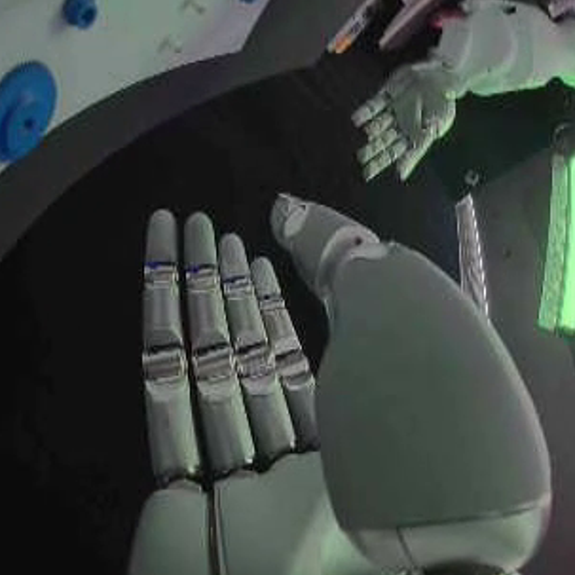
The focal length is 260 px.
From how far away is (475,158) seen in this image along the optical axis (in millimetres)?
1977

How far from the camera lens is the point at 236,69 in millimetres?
392

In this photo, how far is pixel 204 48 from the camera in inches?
10.64

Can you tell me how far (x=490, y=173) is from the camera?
1927mm

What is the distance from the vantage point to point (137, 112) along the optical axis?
270 millimetres

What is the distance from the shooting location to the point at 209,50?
282mm

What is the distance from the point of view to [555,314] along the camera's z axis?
291mm

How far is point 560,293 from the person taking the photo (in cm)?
28.9

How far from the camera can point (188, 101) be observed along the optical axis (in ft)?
1.170
